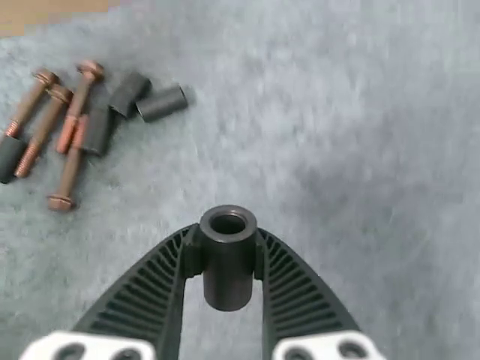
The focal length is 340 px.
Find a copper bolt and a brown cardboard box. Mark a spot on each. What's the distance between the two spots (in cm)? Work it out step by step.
Copper bolt: at (92, 71), depth: about 25.9 cm
Brown cardboard box: at (20, 15), depth: about 27.9 cm
Difference in the image plane: about 8.9 cm
Depth difference = 27.9 - 25.9 = 2.0 cm
Straight-line distance = sqrt(difference in the image plane^2 + depth difference^2) = sqrt(8.9^2 + 2.0^2) = 9.1 cm
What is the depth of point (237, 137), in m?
0.25
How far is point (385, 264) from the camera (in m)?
0.21
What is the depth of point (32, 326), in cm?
22.4
